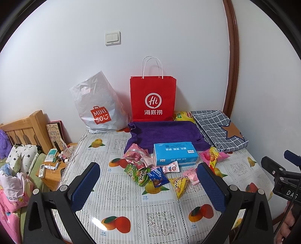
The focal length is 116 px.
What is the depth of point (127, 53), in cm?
53.3
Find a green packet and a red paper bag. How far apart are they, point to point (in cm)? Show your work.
Green packet: at (138, 173), depth ≈ 34.3 cm
Red paper bag: at (153, 98), depth ≈ 56.8 cm
Gap in the image plane ≈ 30.2 cm
Depth gap = 56.8 - 34.3 = 22.5 cm
Total distance = sqrt(gap in the image plane^2 + depth gap^2) = sqrt(30.2^2 + 22.5^2) = 37.7 cm
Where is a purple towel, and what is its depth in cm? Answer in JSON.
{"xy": [166, 134], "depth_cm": 58.7}
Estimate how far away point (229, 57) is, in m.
0.551
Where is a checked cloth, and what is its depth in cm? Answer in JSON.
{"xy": [218, 127], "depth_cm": 59.4}
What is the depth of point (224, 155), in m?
0.373
